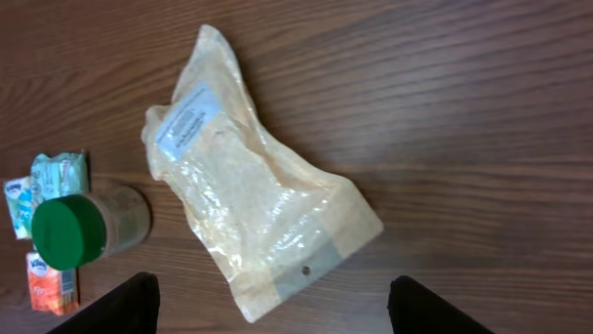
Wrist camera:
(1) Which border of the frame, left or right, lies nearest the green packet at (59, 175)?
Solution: left
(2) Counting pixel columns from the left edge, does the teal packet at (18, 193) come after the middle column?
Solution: no
